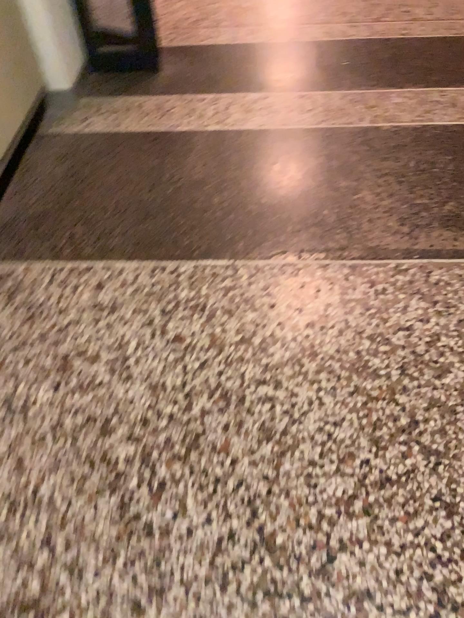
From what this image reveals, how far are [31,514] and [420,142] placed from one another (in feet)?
5.99

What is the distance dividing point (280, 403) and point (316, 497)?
0.25 m

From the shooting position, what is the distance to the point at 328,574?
104 cm

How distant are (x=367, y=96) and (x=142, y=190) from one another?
1095mm

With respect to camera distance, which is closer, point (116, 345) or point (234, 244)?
point (116, 345)

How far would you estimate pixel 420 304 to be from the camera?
57.9 inches

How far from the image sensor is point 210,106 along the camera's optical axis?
2252 mm

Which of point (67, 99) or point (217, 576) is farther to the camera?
point (67, 99)

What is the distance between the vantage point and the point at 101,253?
168 centimetres

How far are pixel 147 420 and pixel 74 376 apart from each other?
247mm

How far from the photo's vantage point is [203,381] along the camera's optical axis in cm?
136

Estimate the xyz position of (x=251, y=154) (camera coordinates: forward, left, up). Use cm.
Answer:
(199, -8, 58)

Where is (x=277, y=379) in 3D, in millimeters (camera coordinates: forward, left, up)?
(1350, -124, -201)

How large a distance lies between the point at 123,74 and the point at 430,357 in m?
1.95

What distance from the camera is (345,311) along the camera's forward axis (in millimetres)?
1472

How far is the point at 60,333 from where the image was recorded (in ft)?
4.85

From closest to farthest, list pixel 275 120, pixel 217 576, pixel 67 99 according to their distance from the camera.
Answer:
pixel 217 576, pixel 275 120, pixel 67 99

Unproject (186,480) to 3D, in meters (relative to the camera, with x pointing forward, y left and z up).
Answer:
(1.19, 0.10, -0.41)

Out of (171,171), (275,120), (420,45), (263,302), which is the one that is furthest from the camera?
(420,45)

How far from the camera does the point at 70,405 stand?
1.33 metres

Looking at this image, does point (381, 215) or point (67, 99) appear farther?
point (67, 99)

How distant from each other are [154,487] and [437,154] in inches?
61.9

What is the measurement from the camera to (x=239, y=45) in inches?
104
